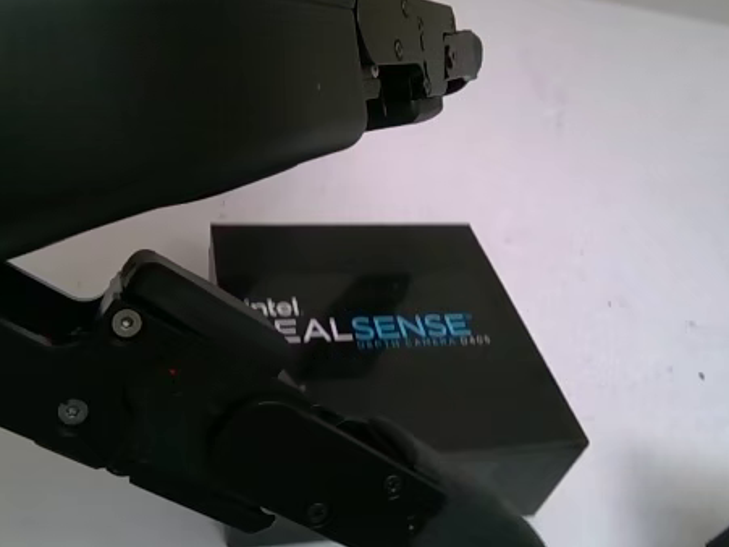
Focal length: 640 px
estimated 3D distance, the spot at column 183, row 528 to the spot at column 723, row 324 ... 0.219 meters
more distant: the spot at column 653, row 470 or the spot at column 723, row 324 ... the spot at column 723, row 324
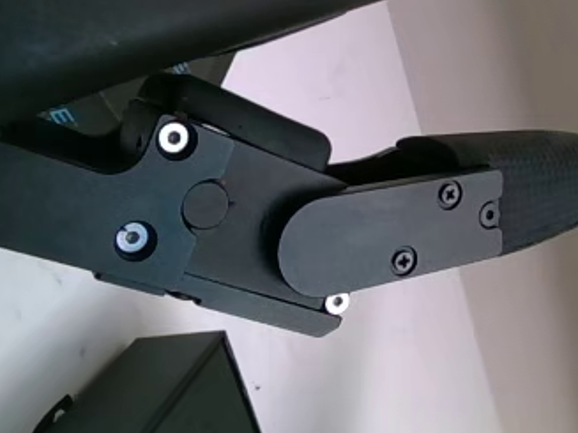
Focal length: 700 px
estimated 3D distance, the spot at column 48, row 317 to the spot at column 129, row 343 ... 0.037 meters
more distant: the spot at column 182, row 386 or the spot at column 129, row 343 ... the spot at column 129, row 343
